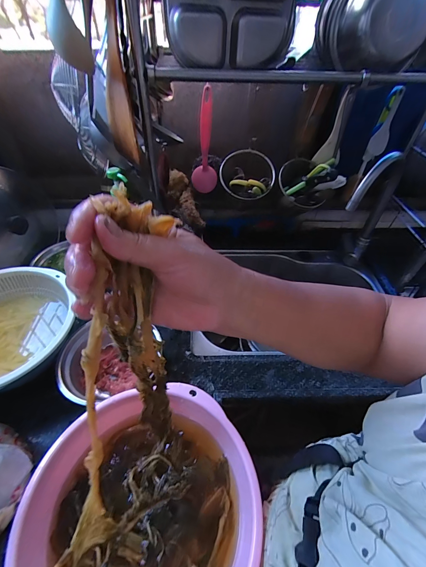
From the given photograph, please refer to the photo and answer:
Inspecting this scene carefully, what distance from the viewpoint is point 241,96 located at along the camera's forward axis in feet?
1.78

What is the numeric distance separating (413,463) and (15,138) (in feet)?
3.12

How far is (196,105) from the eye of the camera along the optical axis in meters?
0.63

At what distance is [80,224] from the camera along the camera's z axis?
163 millimetres

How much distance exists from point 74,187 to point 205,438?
2.297ft

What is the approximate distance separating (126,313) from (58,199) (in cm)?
68.9

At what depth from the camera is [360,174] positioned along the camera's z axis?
0.71 meters

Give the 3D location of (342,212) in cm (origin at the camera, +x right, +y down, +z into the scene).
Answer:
(40.1, -22.2, 83.7)

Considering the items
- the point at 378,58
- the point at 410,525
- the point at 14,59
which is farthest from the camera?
the point at 14,59

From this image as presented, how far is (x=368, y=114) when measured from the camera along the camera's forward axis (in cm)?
61.5

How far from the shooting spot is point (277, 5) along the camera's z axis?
1.269ft

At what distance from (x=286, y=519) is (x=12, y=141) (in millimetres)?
936

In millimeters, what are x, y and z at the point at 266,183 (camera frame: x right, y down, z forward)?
(124, -232, 629)

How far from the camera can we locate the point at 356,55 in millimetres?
431

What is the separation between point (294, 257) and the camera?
0.83 metres

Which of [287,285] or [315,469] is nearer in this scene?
[287,285]

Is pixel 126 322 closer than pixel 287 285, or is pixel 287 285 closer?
pixel 126 322

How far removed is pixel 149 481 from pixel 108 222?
1.268 feet

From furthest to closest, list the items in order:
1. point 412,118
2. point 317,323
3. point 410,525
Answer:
1. point 412,118
2. point 317,323
3. point 410,525

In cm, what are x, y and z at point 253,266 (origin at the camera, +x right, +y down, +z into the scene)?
(12.7, -5.4, 84.5)

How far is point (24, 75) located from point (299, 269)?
0.83 meters

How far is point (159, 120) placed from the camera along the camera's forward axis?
587 mm

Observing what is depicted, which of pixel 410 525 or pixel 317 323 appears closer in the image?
pixel 410 525
